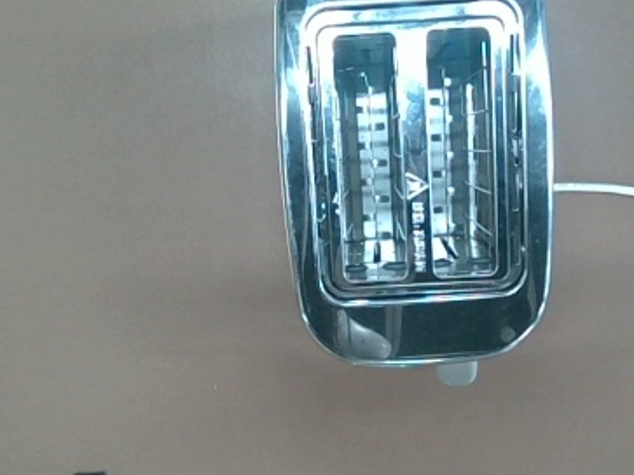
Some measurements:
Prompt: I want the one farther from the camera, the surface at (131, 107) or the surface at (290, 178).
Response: The surface at (131, 107)

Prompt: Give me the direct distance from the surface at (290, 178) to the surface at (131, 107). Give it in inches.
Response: Approx. 9.5 inches

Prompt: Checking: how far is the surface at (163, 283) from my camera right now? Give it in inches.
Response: Approx. 23.3 inches

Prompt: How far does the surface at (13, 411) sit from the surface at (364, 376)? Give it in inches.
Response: Approx. 12.5 inches

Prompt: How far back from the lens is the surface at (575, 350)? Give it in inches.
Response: Approx. 22.5 inches

